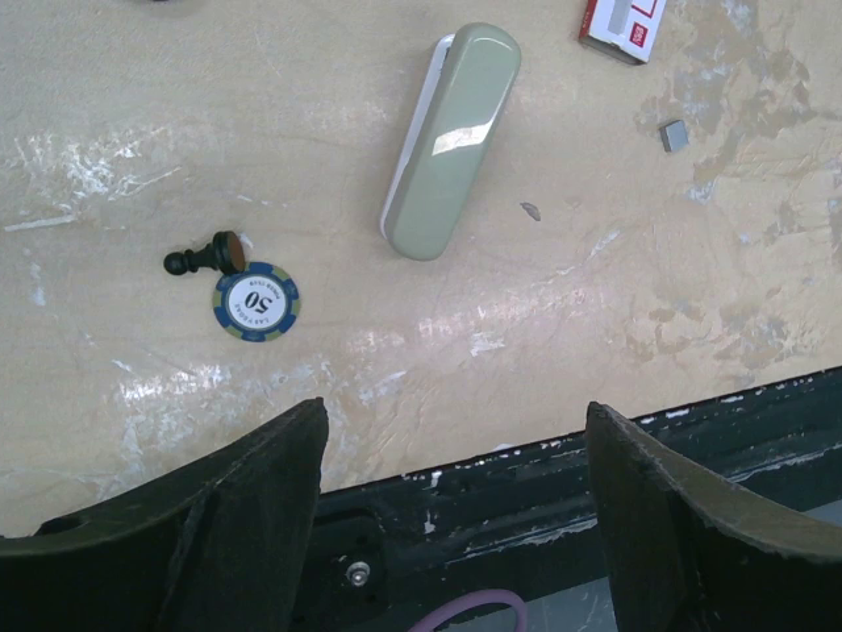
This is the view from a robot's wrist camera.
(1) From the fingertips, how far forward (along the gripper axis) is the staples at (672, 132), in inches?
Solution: 8.4
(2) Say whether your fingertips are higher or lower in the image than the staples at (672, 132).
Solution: lower
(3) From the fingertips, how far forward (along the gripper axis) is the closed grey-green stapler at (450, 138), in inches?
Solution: 5.4
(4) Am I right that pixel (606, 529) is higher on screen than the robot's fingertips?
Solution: no
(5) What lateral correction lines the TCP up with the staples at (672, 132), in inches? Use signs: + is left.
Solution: -4.6
